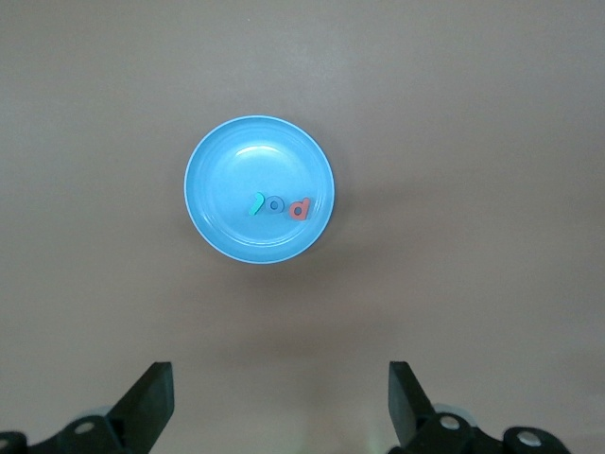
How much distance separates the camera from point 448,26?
46.0 centimeters.
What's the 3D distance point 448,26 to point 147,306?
56.5 centimeters.
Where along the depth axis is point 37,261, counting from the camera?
52.4 centimeters.
